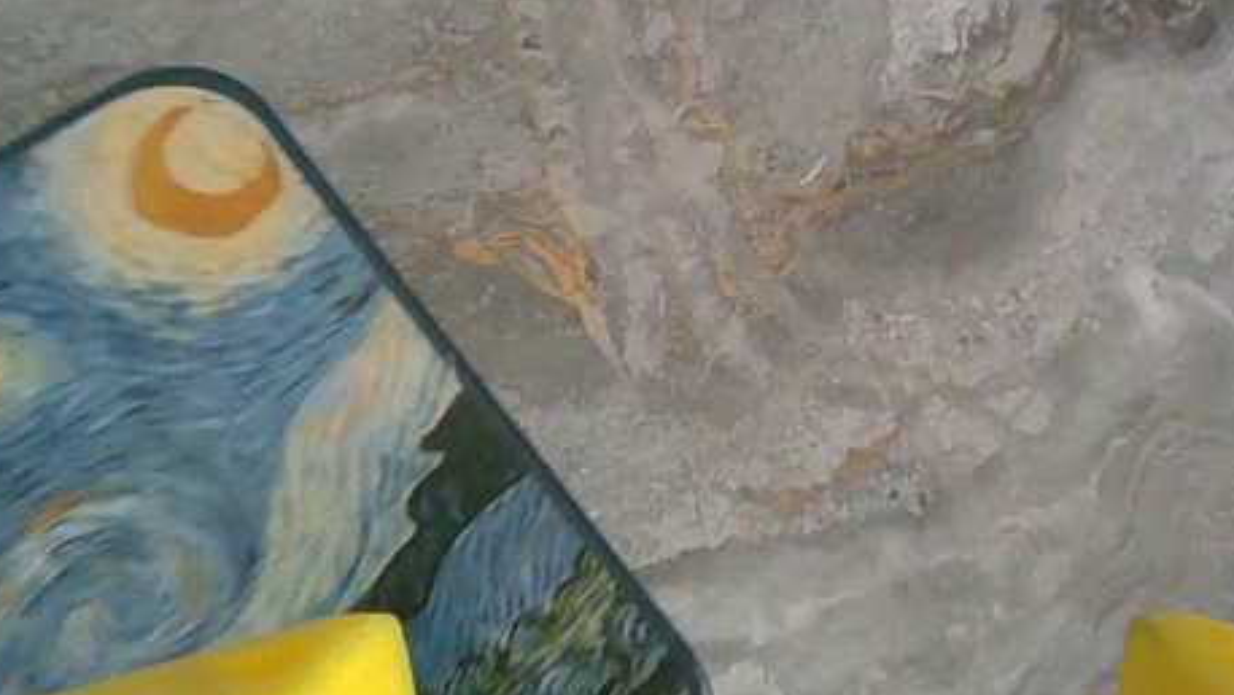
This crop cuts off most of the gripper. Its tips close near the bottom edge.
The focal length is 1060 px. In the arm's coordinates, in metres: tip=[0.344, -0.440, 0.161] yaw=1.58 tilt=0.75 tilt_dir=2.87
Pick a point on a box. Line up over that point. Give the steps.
Box: pixel (173, 410)
Going straight down, the gripper lands at: (657, 633)
Gap right in the picture ≈ -0.067 m
Gap up in the picture ≈ 0.030 m
Picture right, in the arm's axes = (cos(yaw), sin(yaw)) = (cos(1.58), sin(1.58)) = (-0.009, 1.000)
Picture up, in the arm's axes = (-sin(yaw), cos(yaw)) = (-1.000, -0.009)
Move = gap right × picture right + gap up × picture up = -0.067 × (-0.009, 1.000) + 0.030 × (-1.000, -0.009) = (-0.029, -0.067) m
Goal = tip + move = (0.344, -0.440) + (-0.029, -0.067) = (0.315, -0.507) m
Length of the move = √((-0.029)² + (-0.067)²) = 0.073 m
Lined up already (within 0.02 m)? 0.073 ≥ 0.02, so no
